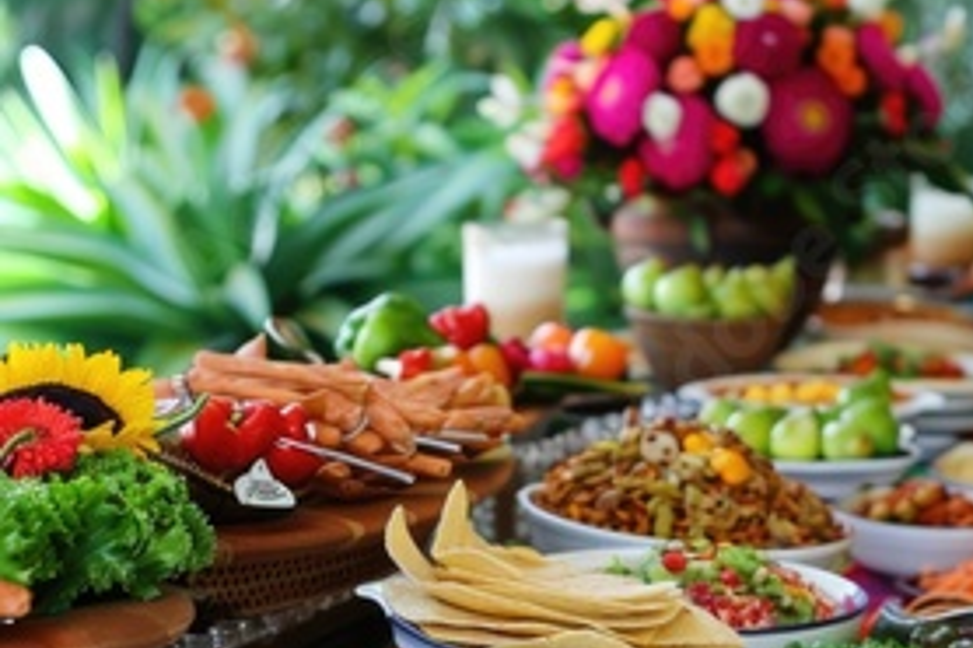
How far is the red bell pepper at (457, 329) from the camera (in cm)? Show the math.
Endpoints: (431, 326), (491, 326)
Real size ≈ 7.7 cm
Size in pixels = 491 − 431 = 60 px
Focal length ≈ 2100 px
Depth = focal length × real size ÷ size in pixels = 2100 × 7.7 ÷ 60 = 269.5 cm
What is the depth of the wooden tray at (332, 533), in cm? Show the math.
Endpoints: (213, 560), (504, 488)
Real size ≈ 26.9 cm
Size in pixels = √((504 − 213)² + (560 − 488)²) = 300 px
Depth = focal length × real size ÷ size in pixels = 2100 × 26.9 ÷ 300 = 188.3 cm
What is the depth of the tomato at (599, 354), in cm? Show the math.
Endpoints: (568, 354), (631, 354)
Real size ≈ 8.5 cm
Size in pixels = 631 − 568 = 63 px
Depth = focal length × real size ÷ size in pixels = 2100 × 8.5 ÷ 63 = 283.3 cm
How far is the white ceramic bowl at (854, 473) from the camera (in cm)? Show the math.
Endpoints: (776, 468), (916, 457)
Real size ≈ 17.4 cm
Size in pixels = √((916 − 776)² + (468 − 457)²) = 140 px
Depth = focal length × real size ÷ size in pixels = 2100 × 17.4 ÷ 140 = 261.0 cm
